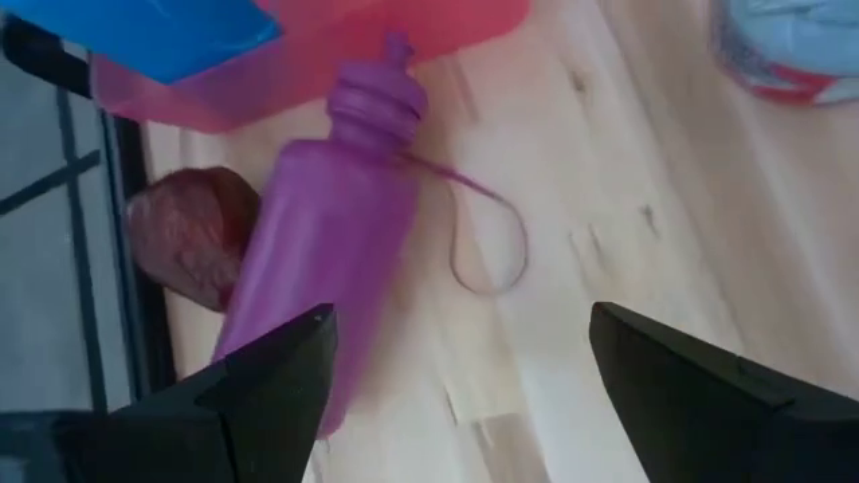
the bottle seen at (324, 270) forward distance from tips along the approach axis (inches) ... 3.1
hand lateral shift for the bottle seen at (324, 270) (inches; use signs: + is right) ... -2.3
